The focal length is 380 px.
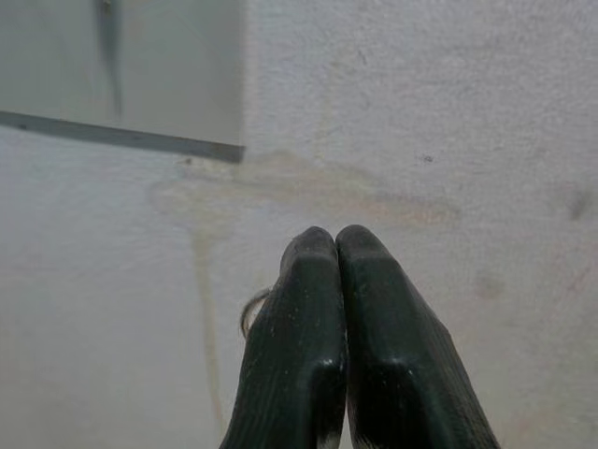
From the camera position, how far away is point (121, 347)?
31.2cm

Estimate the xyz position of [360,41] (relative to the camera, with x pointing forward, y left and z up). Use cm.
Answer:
(17.8, -2.9, 8.4)

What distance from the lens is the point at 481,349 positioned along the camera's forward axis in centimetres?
24.3

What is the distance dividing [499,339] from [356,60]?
0.19 metres

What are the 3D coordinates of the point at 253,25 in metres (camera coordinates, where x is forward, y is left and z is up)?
(0.183, 0.022, 0.094)

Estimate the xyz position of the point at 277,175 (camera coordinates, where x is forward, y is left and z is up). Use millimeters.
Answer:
(218, 12, 26)

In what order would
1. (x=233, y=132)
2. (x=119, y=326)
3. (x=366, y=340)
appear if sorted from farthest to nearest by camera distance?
(x=119, y=326)
(x=233, y=132)
(x=366, y=340)

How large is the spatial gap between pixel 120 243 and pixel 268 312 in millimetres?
231

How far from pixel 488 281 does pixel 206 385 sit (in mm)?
232

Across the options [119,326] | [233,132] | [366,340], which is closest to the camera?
[366,340]

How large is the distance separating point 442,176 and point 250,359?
0.550ft

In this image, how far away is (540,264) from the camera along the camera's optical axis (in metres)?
0.21

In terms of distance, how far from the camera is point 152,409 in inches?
13.45

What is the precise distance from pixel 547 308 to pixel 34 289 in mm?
366

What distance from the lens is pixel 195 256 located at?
25.6 centimetres

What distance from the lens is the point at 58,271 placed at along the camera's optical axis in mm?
288

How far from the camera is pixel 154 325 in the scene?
0.29 metres

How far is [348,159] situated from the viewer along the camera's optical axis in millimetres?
206

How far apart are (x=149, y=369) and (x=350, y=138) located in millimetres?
256

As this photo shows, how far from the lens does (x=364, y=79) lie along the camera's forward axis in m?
0.18

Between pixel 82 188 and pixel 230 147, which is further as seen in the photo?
pixel 82 188

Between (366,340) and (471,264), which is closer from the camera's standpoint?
(366,340)

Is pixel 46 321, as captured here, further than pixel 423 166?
Yes
